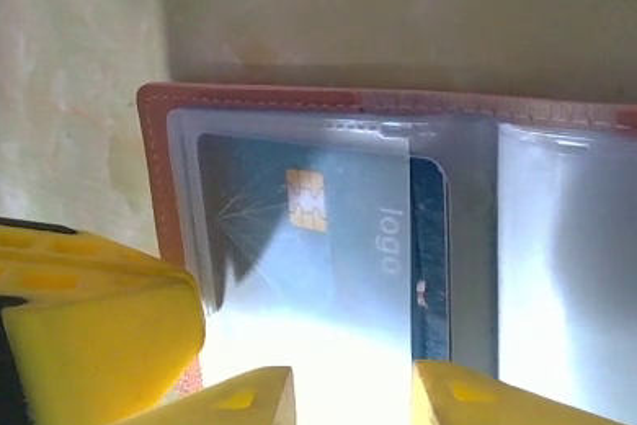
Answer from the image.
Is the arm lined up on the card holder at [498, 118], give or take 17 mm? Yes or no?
no
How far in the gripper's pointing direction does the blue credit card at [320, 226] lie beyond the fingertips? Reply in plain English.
36 mm along the approach axis.
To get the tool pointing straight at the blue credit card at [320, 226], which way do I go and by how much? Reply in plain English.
Go 6 mm left and 6 mm up.
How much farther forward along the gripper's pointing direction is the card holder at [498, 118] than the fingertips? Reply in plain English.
That'd be 23 mm.
